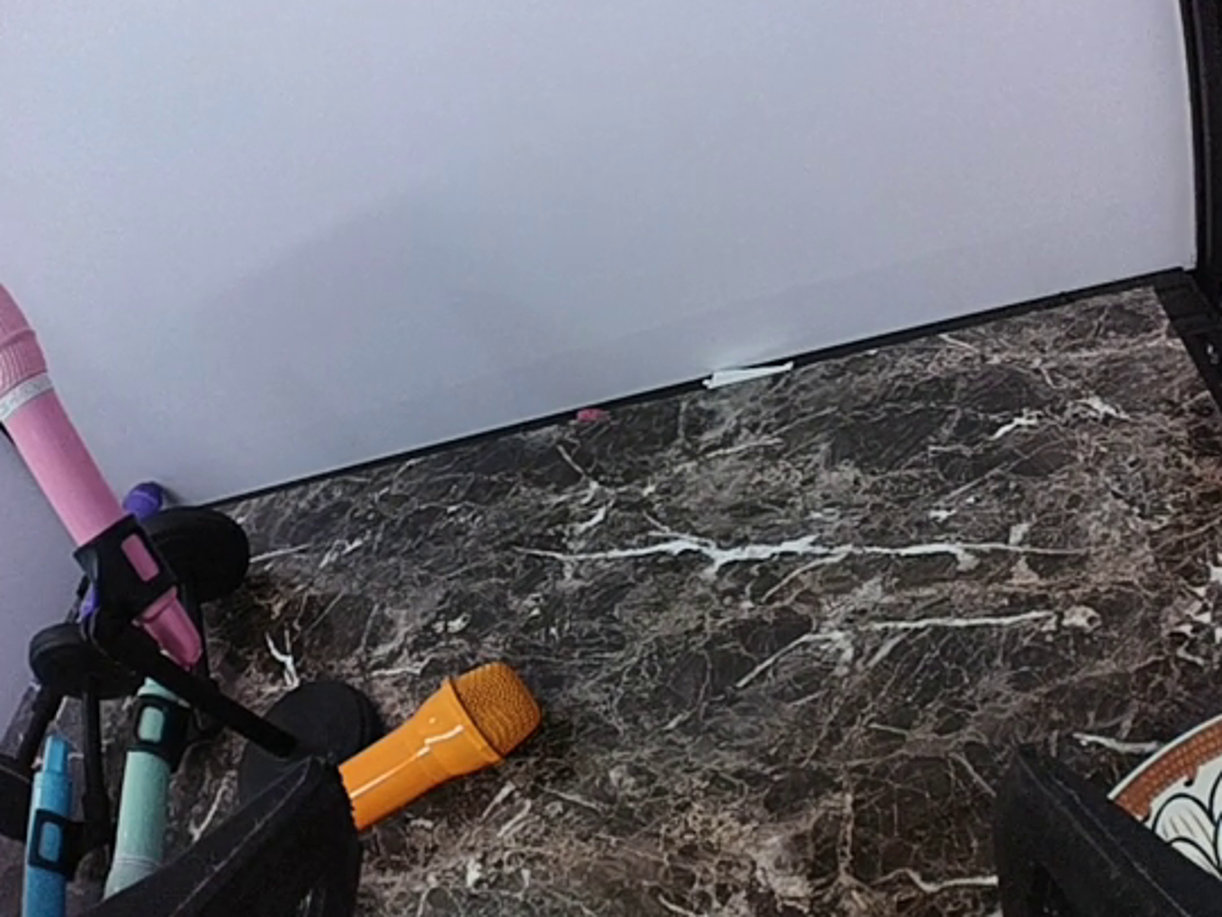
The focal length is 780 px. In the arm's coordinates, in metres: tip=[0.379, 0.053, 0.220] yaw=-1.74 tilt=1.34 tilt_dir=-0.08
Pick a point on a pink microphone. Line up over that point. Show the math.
Pink microphone: at (10, 367)
Going straight down, the gripper lands: below the picture
Gap right in the picture: about -0.338 m
Gap up in the picture: about 0.201 m
Picture right, in the arm's axes = (cos(yaw), sin(yaw)) = (cos(-1.74), sin(-1.74)) = (-0.168, -0.986)
Picture up, in the arm's axes = (-sin(yaw), cos(yaw)) = (0.986, -0.168)
Move = gap right * picture right + gap up * picture up = -0.338 * (-0.168, -0.986) + 0.201 * (0.986, -0.168) = (0.255, 0.299) m
New position = tip + move = (0.379, 0.053) + (0.255, 0.299) = (0.634, 0.352) m
Distance to move = sqrt(0.255^2 + 0.299^2) = 0.393 m
Already lined up (within 0.02 m)? 0.393 >= 0.02, so no
